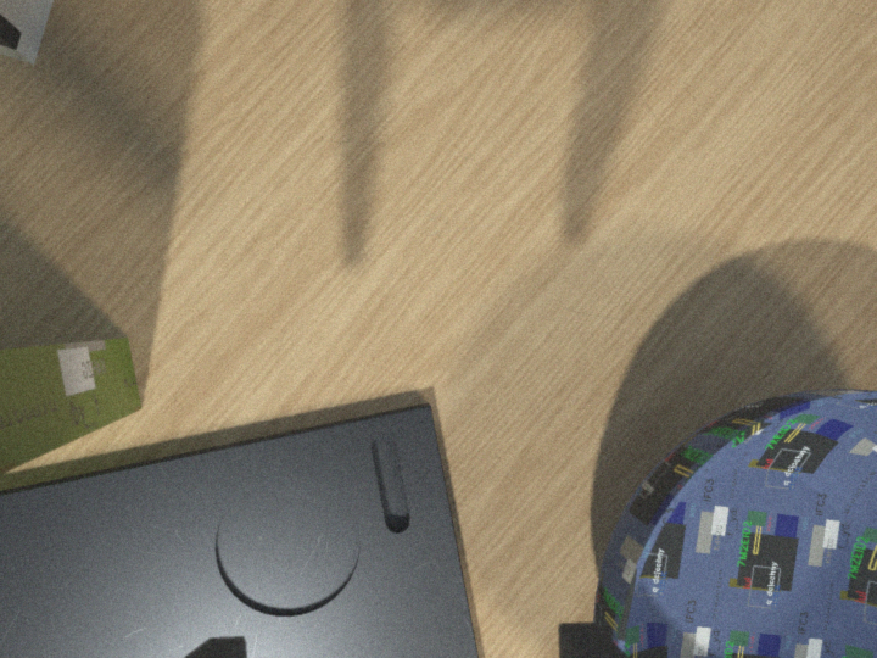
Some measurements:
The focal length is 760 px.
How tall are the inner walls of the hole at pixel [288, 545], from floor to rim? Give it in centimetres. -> 0.3
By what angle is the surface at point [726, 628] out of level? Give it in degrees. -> 0
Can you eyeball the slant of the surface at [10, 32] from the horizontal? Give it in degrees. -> 90
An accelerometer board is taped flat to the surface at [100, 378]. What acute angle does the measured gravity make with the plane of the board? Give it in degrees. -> 0
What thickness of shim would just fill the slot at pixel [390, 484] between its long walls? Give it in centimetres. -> 0.9
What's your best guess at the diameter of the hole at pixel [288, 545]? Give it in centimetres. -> 5.3
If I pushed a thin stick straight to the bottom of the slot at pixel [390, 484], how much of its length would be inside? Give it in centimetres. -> 0.8
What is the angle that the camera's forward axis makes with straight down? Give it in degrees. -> 7
